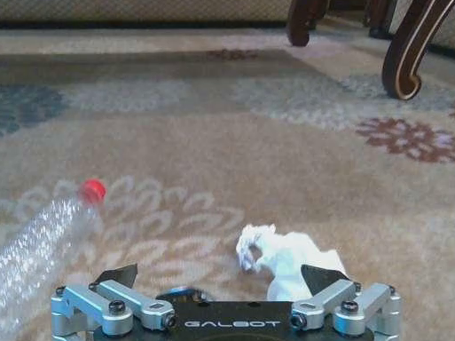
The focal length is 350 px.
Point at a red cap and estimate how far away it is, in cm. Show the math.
Location: (96, 191)
Endpoints: (85, 181), (102, 199)
Apparent size = √((102 − 85)² + (199 − 181)²) = 25 px
Physical size ≈ 3.2 cm
Depth = focal length × physical size / apparent size = 350 × 3.2 / 25 = 44.8 cm
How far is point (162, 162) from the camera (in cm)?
60.3
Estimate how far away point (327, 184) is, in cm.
55.0
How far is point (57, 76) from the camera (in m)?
1.03
